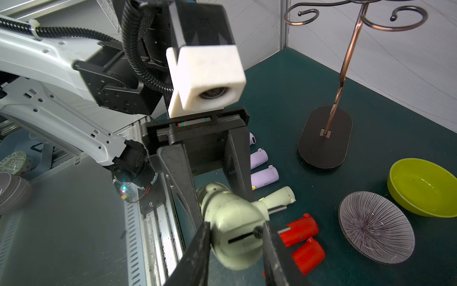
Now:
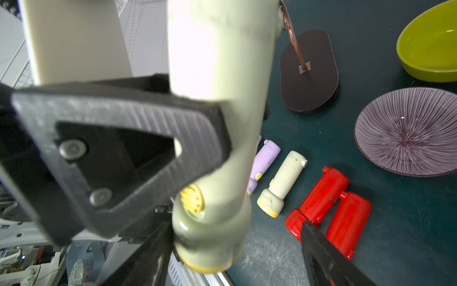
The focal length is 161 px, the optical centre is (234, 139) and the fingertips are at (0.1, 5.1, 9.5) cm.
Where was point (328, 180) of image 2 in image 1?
[305, 224]
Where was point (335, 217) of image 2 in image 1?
[298, 251]
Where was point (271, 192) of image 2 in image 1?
[257, 207]
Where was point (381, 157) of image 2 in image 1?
[347, 230]
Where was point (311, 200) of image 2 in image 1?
[286, 230]
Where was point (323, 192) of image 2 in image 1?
[297, 230]
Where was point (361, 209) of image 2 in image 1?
[318, 256]
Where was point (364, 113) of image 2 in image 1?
[351, 195]
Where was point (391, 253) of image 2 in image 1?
out of view
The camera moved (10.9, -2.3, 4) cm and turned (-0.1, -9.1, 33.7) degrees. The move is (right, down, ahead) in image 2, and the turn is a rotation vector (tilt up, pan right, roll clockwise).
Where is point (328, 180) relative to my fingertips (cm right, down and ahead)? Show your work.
In image 1: (305, 224)
Lens distortion: small, but non-square pixels can throw off triangulation
Estimated depth ≈ 25.9 cm
Right of the camera ≈ 15.2 cm
Down from the camera ≈ 6.2 cm
From the fingertips = (right, down, depth) - fingertips = (15.2, 6.2, 25.9) - (0.1, 5.1, 9.5) = (15.1, 1.1, 16.4) cm
Is that point where the fingertips would close? no
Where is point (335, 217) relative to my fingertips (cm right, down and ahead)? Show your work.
In image 1: (298, 251)
Lens distortion: small, but non-square pixels can throw off triangulation
Estimated depth ≈ 24.0 cm
Right of the camera ≈ 15.2 cm
Down from the camera ≈ 10.9 cm
From the fingertips = (right, down, depth) - fingertips = (15.2, 10.9, 24.0) - (0.1, 5.1, 9.5) = (15.1, 5.8, 14.5) cm
Is that point where the fingertips would close? no
